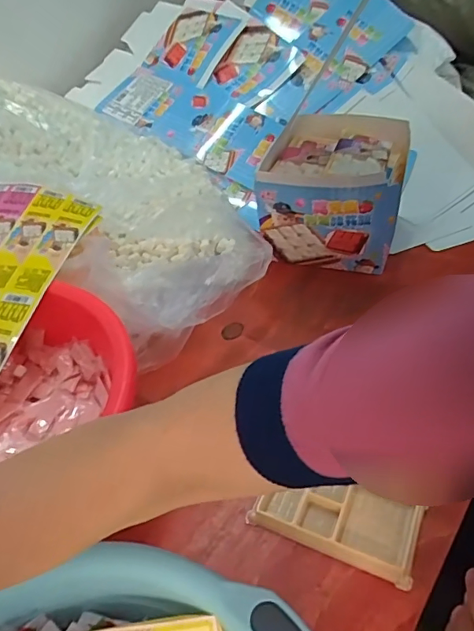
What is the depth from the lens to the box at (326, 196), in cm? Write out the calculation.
Edge pixels: (338, 114), (338, 270)
Real span parallel to the image plane ≈ 21.4 cm
Apparent span = 270 − 114 = 156 px
Focal length ≈ 500 px
Distance = focal length × real span / apparent span = 500 × 21.4 / 156 = 68.6 cm
